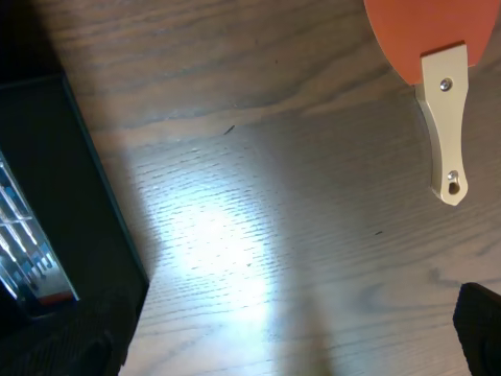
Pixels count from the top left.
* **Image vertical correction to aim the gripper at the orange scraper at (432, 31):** Up
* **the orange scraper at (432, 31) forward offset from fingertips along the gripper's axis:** 181 mm
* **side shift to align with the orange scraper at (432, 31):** 95 mm right
